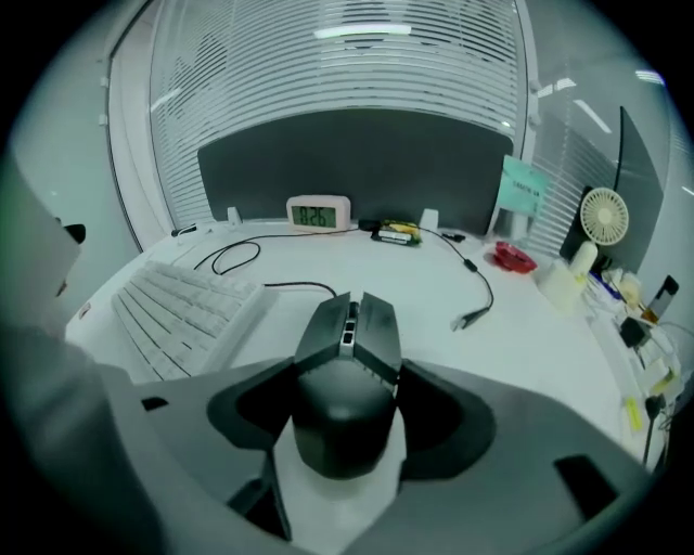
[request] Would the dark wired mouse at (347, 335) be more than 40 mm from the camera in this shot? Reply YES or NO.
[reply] YES.
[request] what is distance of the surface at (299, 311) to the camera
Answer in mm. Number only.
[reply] 172
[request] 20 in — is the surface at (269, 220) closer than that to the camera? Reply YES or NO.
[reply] YES.
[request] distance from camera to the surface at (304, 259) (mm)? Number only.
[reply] 261
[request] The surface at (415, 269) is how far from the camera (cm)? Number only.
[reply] 24
